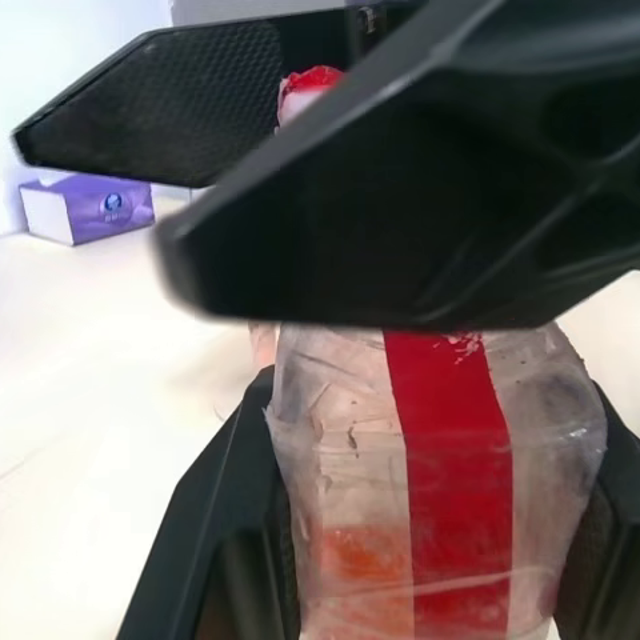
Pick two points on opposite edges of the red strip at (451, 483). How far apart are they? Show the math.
Actual span ≈ 1.2 cm
Opposite edges: (409, 488), (513, 477)
Span in the image = sqrt((513 - 409)^2 + (488 - 477)^2) = 105 px
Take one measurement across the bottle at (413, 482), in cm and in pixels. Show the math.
Actual span ≈ 3.6 cm
Opposite edges: (286, 482), (592, 482)
Span in the image = 592 - 286 = 306 px
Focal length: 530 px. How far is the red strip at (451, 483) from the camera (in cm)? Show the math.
Distance from the camera = focal length * actual span / span in the image = 530 * 1.2 / 105 = 6.1 cm
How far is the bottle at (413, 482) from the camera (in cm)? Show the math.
Distance from the camera = focal length * actual span / span in the image = 530 * 3.6 / 306 = 6.2 cm
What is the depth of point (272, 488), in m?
0.060
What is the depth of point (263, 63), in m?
0.091
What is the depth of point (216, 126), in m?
0.093
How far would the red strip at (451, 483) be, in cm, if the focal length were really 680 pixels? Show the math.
Distance from the camera = focal length * actual span / span in the image = 680 * 1.2 / 105 = 7.8 cm
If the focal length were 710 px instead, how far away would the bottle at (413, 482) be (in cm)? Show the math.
Distance from the camera = focal length * actual span / span in the image = 710 * 3.6 / 306 = 8.4 cm
